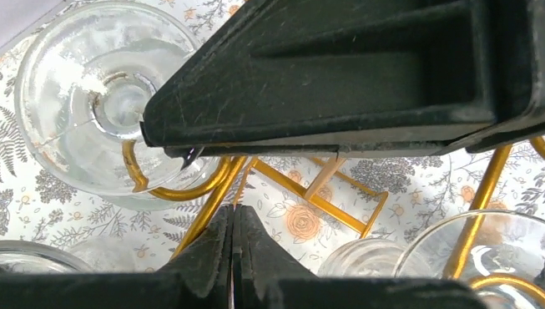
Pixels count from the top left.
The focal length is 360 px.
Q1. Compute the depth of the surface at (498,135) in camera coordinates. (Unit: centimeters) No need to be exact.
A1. 9 centimeters.

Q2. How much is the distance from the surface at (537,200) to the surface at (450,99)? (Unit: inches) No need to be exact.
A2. 20 inches.

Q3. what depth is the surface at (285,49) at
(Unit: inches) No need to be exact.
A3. 4 inches.

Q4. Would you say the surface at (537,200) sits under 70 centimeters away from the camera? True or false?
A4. True.

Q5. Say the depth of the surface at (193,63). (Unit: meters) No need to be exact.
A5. 0.09 meters.

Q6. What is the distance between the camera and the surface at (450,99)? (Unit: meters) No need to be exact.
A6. 0.08 meters.

